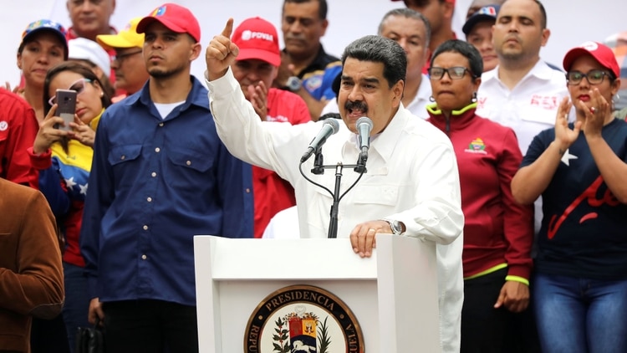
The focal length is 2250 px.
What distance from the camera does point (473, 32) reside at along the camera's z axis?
50.9 ft

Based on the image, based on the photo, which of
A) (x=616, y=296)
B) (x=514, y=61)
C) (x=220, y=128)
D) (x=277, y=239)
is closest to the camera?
(x=277, y=239)

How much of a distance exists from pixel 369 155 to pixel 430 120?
12.0 ft

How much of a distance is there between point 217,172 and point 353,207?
2623mm

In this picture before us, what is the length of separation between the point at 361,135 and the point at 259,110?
455 cm

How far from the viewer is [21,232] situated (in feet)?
32.8

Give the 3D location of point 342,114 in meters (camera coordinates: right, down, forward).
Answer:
(0.12, -0.26, 9.30)

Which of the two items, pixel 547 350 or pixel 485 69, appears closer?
pixel 547 350

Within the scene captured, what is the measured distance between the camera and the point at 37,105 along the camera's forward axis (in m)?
14.6

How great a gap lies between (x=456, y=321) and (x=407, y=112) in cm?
96

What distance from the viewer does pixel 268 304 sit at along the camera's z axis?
791 cm

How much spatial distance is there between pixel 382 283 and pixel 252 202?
416cm

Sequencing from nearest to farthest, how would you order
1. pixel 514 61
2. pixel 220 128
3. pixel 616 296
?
pixel 220 128 → pixel 616 296 → pixel 514 61

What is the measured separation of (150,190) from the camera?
38.4 ft

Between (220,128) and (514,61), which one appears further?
(514,61)

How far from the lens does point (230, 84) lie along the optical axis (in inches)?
368

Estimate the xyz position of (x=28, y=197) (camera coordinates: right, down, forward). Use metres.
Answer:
(-1.28, 0.10, 10.09)

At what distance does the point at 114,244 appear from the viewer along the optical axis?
38.4ft

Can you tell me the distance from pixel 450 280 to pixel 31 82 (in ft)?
18.5

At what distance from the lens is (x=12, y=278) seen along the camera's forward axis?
9.77 metres

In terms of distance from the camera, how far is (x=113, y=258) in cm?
1170

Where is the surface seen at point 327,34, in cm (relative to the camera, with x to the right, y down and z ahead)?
(10, -107, 1700)

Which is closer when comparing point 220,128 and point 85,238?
point 220,128
